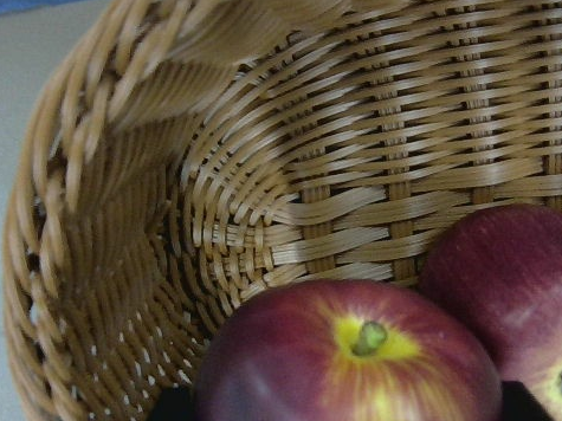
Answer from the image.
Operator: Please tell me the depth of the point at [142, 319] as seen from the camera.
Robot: 20 cm or so.
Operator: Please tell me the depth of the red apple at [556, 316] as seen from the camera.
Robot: 16 cm or so.
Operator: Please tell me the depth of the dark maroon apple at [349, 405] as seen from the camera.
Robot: 12 cm or so.
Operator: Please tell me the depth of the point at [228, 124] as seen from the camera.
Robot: 20 cm or so.
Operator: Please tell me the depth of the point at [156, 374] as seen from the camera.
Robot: 20 cm or so.
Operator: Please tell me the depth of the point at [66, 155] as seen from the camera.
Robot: 13 cm or so.
